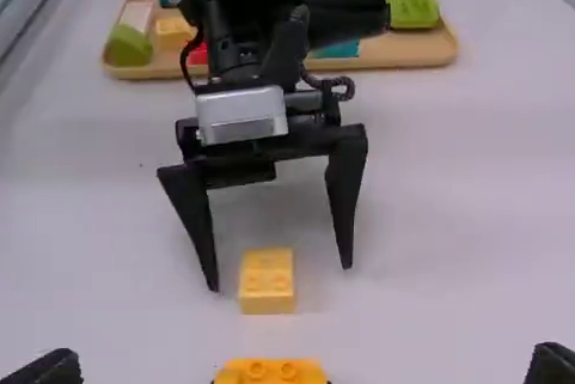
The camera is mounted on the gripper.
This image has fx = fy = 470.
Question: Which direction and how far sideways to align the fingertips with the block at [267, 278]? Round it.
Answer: My estimate is 2cm to the left.

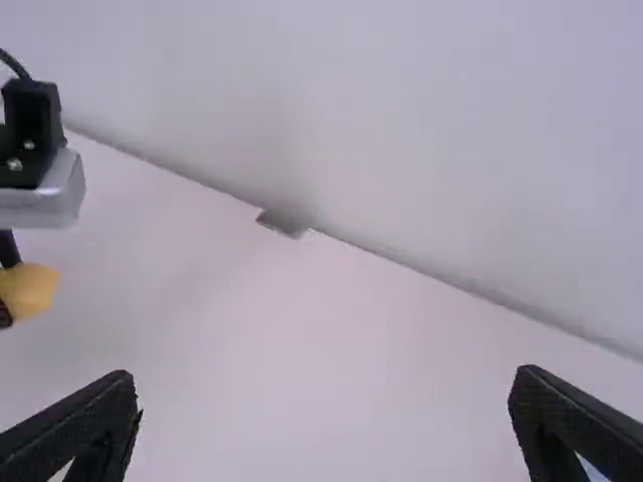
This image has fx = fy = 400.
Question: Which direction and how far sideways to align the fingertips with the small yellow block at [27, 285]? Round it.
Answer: My estimate is 19cm to the left.

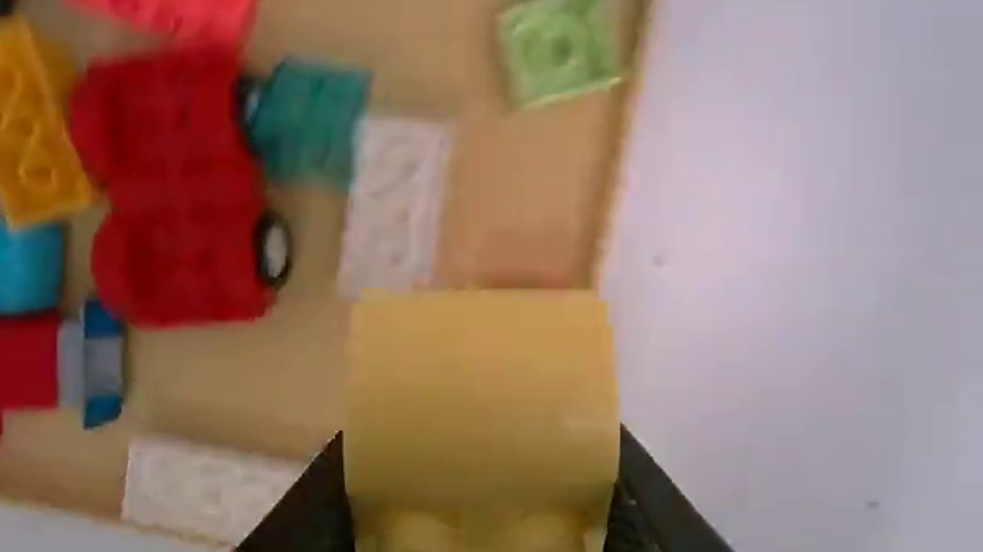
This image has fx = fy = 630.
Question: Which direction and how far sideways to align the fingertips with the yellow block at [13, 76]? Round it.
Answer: My estimate is 16cm to the left.

